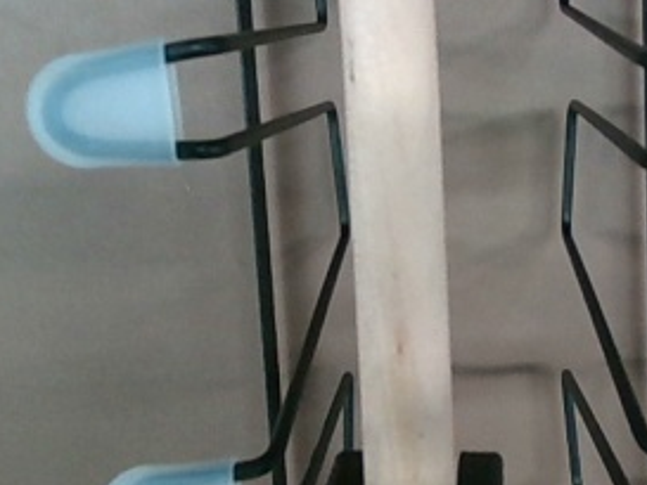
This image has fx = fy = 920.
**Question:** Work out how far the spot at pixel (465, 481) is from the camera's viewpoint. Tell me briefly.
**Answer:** Looks like 15.0 centimetres.

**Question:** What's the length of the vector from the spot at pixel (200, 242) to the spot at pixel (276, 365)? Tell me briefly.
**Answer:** Around 5.0 centimetres, point to point.

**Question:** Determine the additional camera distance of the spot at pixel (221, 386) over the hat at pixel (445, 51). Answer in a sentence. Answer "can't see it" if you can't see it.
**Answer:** can't see it

